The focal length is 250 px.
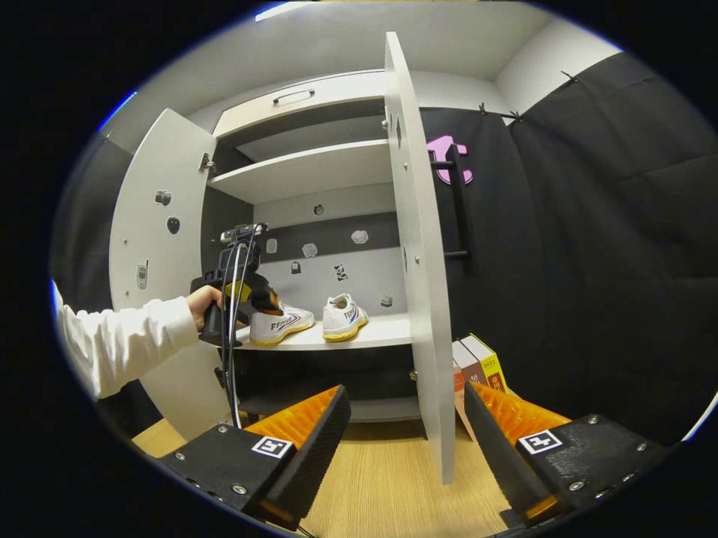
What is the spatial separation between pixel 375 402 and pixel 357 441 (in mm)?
145

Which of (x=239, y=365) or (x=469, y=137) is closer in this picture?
(x=239, y=365)

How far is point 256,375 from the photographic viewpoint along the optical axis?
62.2 cm

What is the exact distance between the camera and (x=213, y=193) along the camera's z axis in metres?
0.555

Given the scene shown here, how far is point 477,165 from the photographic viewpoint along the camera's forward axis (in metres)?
0.837

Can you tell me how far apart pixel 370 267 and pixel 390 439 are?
558mm

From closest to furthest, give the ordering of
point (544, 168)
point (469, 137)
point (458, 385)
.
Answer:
point (458, 385), point (544, 168), point (469, 137)

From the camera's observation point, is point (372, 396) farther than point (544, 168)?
No

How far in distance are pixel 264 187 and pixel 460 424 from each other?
91.6 cm

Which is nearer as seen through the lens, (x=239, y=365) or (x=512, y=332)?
(x=239, y=365)

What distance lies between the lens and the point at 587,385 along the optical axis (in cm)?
46.0

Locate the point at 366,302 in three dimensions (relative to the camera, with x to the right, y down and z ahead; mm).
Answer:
(20, 118, 728)

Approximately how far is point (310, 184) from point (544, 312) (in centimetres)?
103.6

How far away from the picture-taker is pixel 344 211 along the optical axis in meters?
0.739

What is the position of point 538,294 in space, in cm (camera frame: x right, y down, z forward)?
(71.6, 11.3, 75.6)

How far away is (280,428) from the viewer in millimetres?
89

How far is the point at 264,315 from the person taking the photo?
0.493m

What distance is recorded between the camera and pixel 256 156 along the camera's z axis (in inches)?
27.62

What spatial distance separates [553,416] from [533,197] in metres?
1.051

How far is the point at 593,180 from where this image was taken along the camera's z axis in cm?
44.9

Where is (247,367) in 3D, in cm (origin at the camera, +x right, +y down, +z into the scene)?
(-34.0, 31.5, 59.1)

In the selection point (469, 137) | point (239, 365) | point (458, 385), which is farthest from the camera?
point (469, 137)

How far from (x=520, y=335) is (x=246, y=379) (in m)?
1.001
